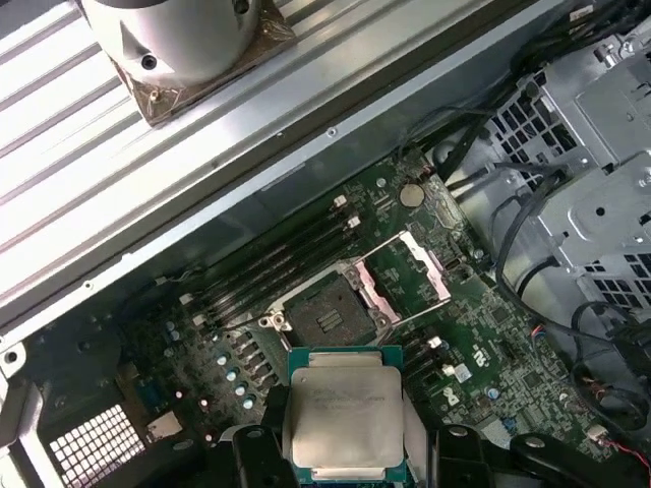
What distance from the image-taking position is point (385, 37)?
371 millimetres

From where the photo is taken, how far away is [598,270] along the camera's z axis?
324 mm

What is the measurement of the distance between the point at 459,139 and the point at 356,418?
0.929 ft

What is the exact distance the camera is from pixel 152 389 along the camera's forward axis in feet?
1.077

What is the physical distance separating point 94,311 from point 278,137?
17.3cm

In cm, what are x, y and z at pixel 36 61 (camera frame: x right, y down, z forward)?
(-27.8, -18.1, 38.6)

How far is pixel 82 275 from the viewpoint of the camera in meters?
0.192

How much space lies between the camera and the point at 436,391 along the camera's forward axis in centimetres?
29.6

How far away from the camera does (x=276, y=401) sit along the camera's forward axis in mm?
142

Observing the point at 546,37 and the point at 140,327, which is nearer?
the point at 546,37

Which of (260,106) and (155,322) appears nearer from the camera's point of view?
(155,322)

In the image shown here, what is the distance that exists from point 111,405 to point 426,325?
24.8cm

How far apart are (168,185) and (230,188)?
20.5cm

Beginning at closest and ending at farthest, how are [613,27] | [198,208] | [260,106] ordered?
[198,208] → [613,27] → [260,106]

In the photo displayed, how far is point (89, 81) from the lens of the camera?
1.256ft

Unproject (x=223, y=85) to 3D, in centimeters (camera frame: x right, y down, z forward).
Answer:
(-9.3, -15.1, 37.4)

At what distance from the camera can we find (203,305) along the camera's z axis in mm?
332

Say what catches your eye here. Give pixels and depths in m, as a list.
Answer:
- flat square cpu [345, 417]: 0.154 m
- cover [407, 276]: 0.337 m
